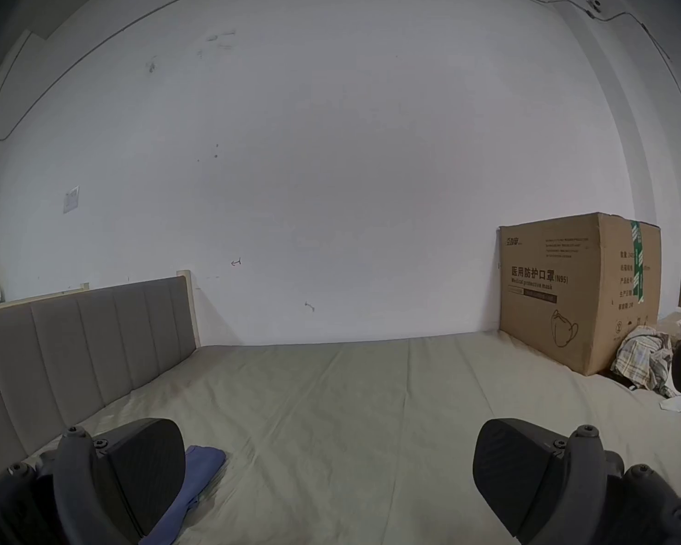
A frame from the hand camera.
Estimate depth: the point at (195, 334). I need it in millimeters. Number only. 1122
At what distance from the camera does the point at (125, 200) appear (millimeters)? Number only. 1145
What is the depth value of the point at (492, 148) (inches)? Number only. 41.5
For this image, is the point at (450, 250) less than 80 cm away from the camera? no
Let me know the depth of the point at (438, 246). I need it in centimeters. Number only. 111.1
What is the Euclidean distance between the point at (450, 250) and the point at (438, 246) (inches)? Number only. 2.5
